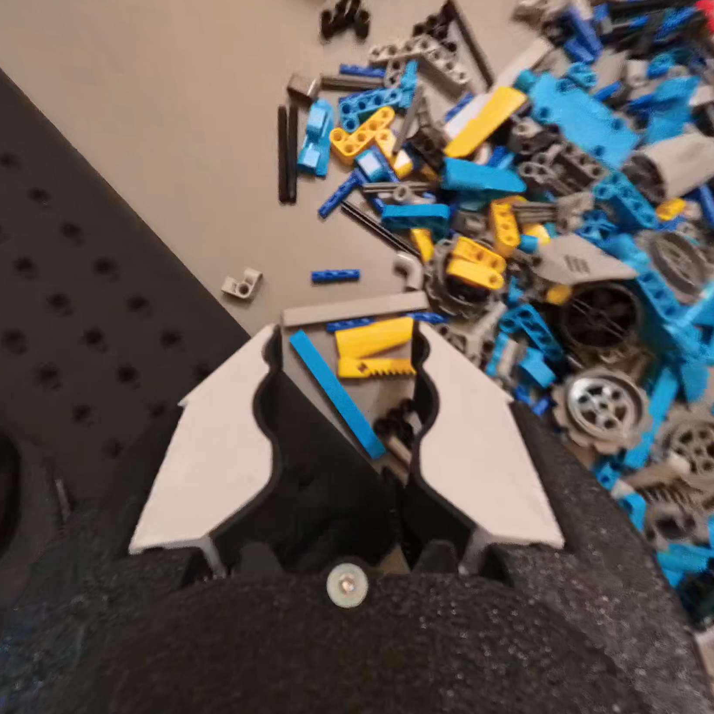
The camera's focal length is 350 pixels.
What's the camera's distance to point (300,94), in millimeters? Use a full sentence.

The camera sees point (300,94) at a depth of 174 mm.

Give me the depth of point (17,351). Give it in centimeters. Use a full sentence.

From the viewpoint of this photo, point (17,351) is 14.5 cm away.

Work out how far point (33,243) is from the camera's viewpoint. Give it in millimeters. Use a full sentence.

Point (33,243) sits 150 mm from the camera.

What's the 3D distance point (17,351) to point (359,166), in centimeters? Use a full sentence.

The distance of point (17,351) from point (359,166) is about 17.2 cm.

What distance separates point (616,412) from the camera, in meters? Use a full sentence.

The camera sees point (616,412) at a depth of 0.161 m.

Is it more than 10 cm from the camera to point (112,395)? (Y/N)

Y

